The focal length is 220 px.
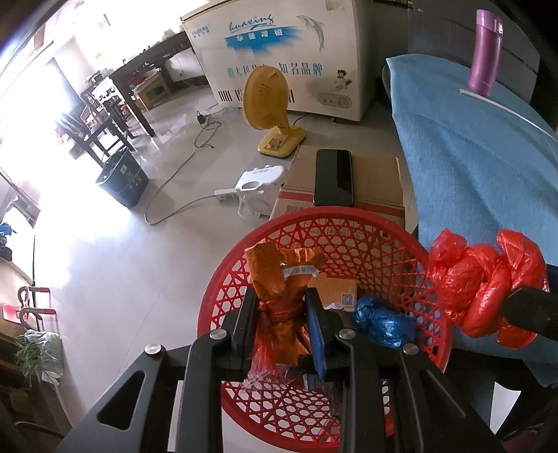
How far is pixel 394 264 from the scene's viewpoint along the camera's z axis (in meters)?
0.20

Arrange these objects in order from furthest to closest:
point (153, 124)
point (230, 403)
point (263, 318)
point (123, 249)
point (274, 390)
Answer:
point (153, 124) → point (123, 249) → point (274, 390) → point (230, 403) → point (263, 318)

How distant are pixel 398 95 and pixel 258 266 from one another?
0.27 m

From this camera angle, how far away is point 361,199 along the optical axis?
1.165 ft

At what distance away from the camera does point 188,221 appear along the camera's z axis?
97.0 cm

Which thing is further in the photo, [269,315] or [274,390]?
[274,390]

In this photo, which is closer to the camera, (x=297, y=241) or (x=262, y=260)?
(x=262, y=260)

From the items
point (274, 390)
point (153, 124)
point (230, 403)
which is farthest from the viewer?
point (153, 124)

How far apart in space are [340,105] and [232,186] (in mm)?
705

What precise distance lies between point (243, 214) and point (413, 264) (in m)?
0.77

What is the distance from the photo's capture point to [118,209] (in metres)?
1.19

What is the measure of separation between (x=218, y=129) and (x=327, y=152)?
1.16 meters

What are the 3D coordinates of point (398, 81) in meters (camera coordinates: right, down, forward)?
(0.178, -0.235, 0.219)

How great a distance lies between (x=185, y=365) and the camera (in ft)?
0.20

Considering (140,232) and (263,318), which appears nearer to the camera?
(263,318)

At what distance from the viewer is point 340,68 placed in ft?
2.40

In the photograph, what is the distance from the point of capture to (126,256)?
0.97 metres

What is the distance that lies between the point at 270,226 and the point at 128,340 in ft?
3.34

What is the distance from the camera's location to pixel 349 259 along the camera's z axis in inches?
9.54

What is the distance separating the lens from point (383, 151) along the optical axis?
91.5 cm

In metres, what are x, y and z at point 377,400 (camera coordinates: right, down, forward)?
(0.027, 0.045, 0.043)

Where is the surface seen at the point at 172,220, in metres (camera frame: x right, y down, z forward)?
(-0.545, -0.093, 0.999)

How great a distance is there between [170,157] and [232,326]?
5.027ft
